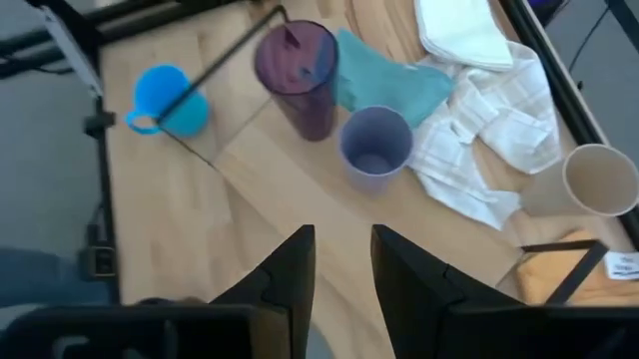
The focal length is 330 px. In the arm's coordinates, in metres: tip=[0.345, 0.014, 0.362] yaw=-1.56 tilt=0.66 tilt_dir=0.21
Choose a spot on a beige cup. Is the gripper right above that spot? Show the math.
Beige cup: pixel (589, 184)
Spot straight below the gripper: (362, 266)
Error right in the image ≈ 0.281 m
Error up in the image ≈ 0.097 m
Image right, in the arm's axes = (cos(yaw), sin(yaw)) = (cos(-1.56), sin(-1.56)) = (0.011, -1.000)
Image up, in the arm's axes = (-sin(yaw), cos(yaw)) = (1.000, 0.011)
Move = error right × image right + error up × image up = 0.281 × (0.011, -1.000) + 0.097 × (1.000, 0.011) = (0.100, -0.280) m
Goal = tip + move = (0.345, 0.014) + (0.100, -0.280) = (0.445, -0.266) m
Distance to move = √(0.100² + (-0.280)²) = 0.297 m
Lined up (within 0.02 m)? 0.297 ≥ 0.02, so no
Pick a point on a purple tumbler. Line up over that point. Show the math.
Purple tumbler: pixel (296, 55)
Spot straight below the gripper: (362, 266)
Error right in the image ≈ -0.067 m
Error up in the image ≈ 0.236 m
Image right, in the arm's axes = (cos(yaw), sin(yaw)) = (cos(-1.56), sin(-1.56)) = (0.011, -1.000)
Image up, in the arm's axes = (-sin(yaw), cos(yaw)) = (1.000, 0.011)
Move = error right × image right + error up × image up = -0.067 × (0.011, -1.000) + 0.236 × (1.000, 0.011) = (0.235, 0.070) m
Goal = tip + move = (0.345, 0.014) + (0.235, 0.070) = (0.580, 0.084) m
Distance to move = √(0.235² + 0.070²) = 0.245 m
Lined up to begin with (within 0.02 m)? 0.245 ≥ 0.02, so no
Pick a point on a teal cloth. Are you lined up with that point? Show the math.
Teal cloth: pixel (380, 83)
Spot straight below the gripper: (362, 266)
Error right in the image ≈ 0.038 m
Error up in the image ≈ 0.282 m
Image right, in the arm's axes = (cos(yaw), sin(yaw)) = (cos(-1.56), sin(-1.56)) = (0.011, -1.000)
Image up, in the arm's axes = (-sin(yaw), cos(yaw)) = (1.000, 0.011)
Move = error right × image right + error up × image up = 0.038 × (0.011, -1.000) + 0.282 × (1.000, 0.011) = (0.282, -0.035) m
Goal = tip + move = (0.345, 0.014) + (0.282, -0.035) = (0.627, -0.021) m
Distance to move = √(0.282² + (-0.035)²) = 0.284 m
Lined up (within 0.02 m)? 0.284 ≥ 0.02, so no
